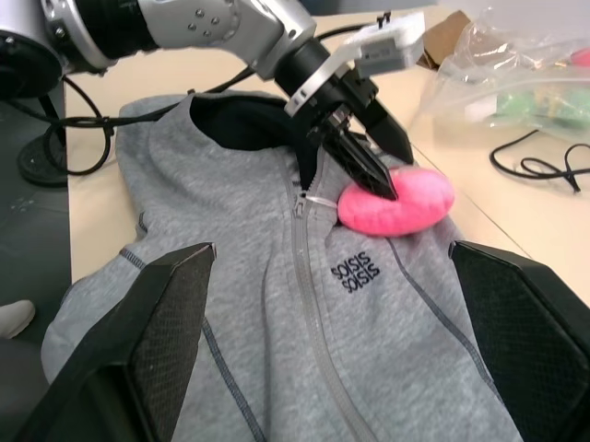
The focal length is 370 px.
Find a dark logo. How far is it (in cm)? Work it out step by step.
Position in the image: (355, 272)
Opposite edges: (346, 259), (366, 284)
Apparent size = √((366 - 346)² + (284 - 259)²) = 32 px
Actual size ≈ 2.4 cm
Depth = focal length × actual size / apparent size = 370 × 2.4 / 32 = 27.8 cm
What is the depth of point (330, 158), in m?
0.322
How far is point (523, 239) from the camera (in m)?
0.332
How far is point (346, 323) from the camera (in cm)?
24.4
